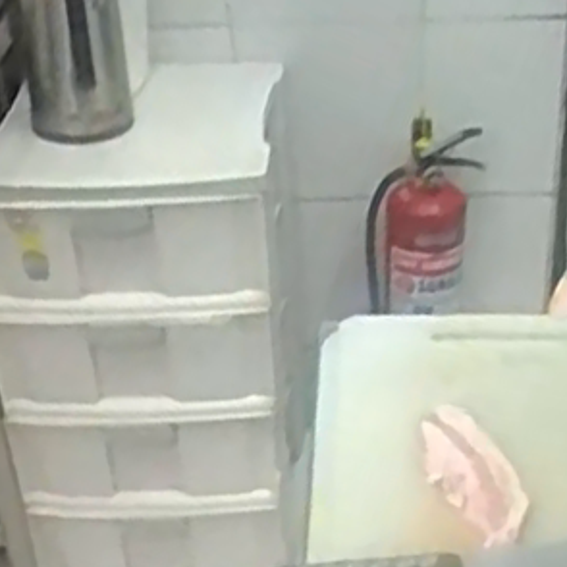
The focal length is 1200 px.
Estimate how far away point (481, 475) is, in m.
0.782
